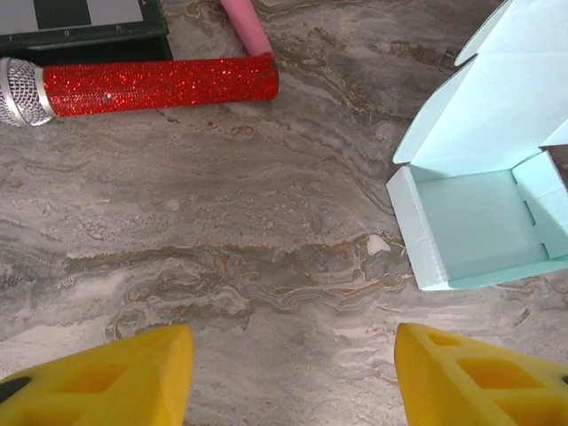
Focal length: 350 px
Prompt: How far into the scene is the spot at (343, 185), counting from the camera? Use a full sentence.
Response: Measured from the camera, the spot at (343, 185) is 32.5 centimetres away.

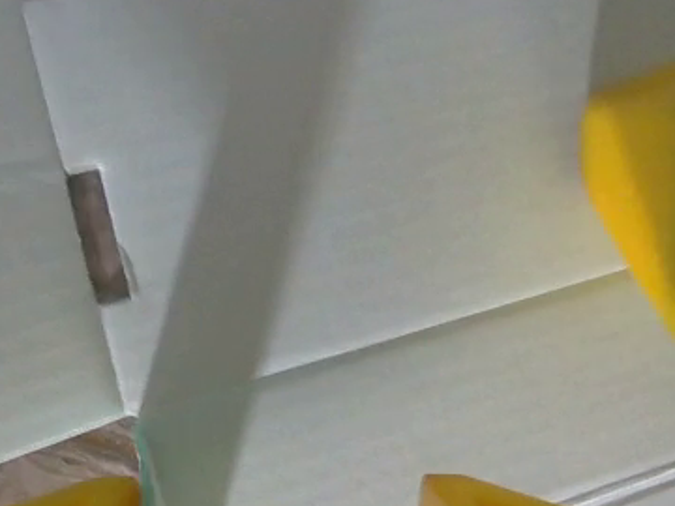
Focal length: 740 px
Prompt: How far into the scene is the spot at (645, 115), counting from the camera? Use a full sentence.
Response: Measured from the camera, the spot at (645, 115) is 9.9 centimetres away.

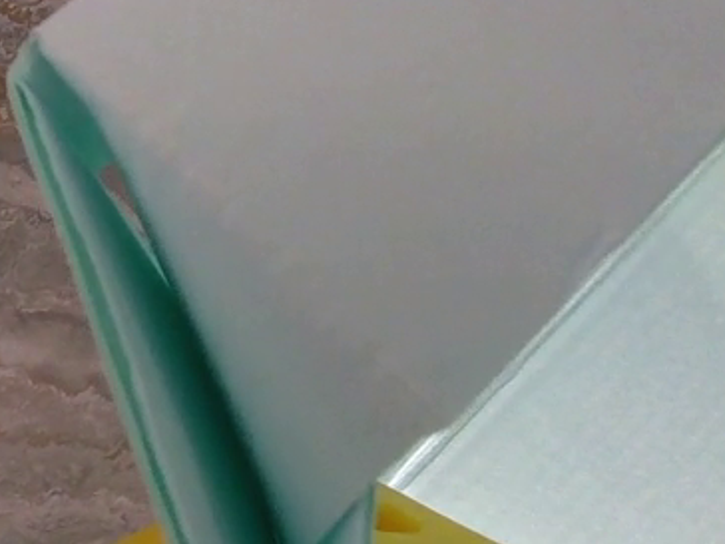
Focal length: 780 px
Prompt: How far into the scene is the spot at (437, 124), counting from the camera? Use a full sentence.
Response: Measured from the camera, the spot at (437, 124) is 6.2 centimetres away.

